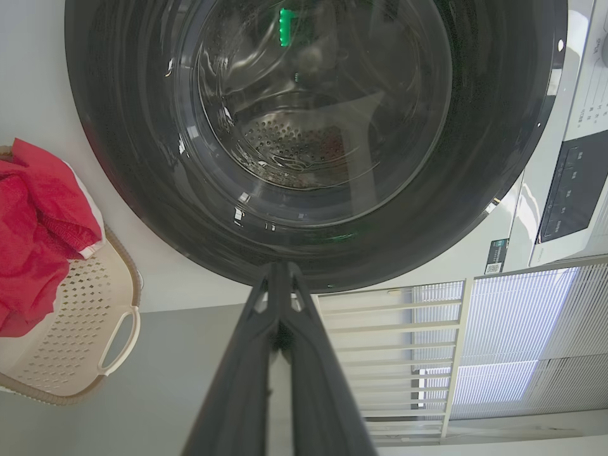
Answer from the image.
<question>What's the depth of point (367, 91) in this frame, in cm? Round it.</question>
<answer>35 centimeters, roughly.</answer>
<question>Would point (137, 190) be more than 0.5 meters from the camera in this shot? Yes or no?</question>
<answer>no</answer>
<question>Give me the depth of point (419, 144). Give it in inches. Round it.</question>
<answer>The camera is 14 inches from point (419, 144).</answer>
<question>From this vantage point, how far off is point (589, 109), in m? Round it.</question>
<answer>About 0.34 meters.</answer>
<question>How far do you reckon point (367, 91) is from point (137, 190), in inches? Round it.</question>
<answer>The distance is about 11 inches.</answer>
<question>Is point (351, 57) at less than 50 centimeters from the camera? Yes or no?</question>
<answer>yes</answer>
